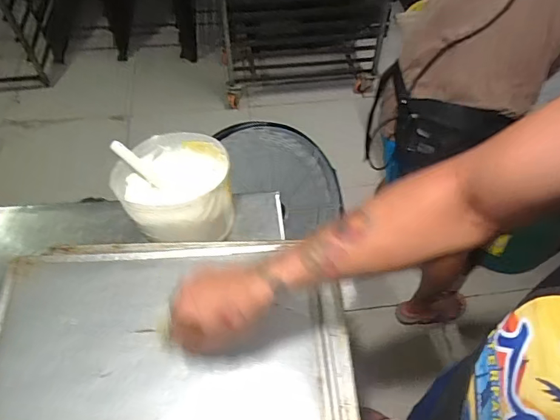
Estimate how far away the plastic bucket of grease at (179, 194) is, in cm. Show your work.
Edge pixels: (109, 187), (230, 187)
Physical size ≈ 20.0 cm
Apparent size = 230 - 109 = 121 px
Focal length ≈ 430 px
Depth = focal length × physical size / apparent size = 430 × 20.0 / 121 = 71.1 cm
